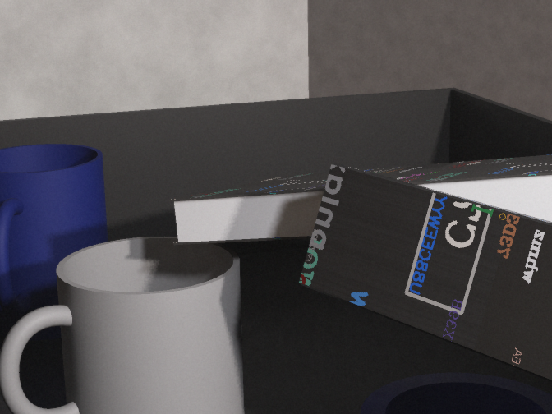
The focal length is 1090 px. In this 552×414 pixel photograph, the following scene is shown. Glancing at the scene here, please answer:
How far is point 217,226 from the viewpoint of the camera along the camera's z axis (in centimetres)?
52.3

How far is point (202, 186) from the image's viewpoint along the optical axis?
0.81 meters

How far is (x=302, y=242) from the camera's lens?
849mm

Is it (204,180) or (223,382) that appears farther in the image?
(204,180)

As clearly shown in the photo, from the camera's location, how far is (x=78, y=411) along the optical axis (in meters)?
0.53

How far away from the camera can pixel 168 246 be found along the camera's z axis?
22.77 inches

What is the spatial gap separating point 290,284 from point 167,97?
1.329 feet

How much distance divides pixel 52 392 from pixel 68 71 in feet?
1.72

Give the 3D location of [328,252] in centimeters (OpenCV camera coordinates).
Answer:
(2.2, 1.9, 45.1)

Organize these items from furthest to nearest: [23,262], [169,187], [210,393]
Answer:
[169,187] → [23,262] → [210,393]

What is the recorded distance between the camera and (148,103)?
1.11 m

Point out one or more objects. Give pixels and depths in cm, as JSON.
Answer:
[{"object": "mug", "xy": [33, 224], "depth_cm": 65.7}]

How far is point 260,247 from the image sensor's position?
841mm

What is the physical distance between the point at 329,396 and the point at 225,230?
0.420 feet

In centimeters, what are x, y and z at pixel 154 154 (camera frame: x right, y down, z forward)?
(-8.9, -3.9, 79.8)

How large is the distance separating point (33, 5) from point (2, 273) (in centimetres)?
47.4

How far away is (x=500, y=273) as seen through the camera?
1.309 ft

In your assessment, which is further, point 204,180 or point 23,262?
point 204,180
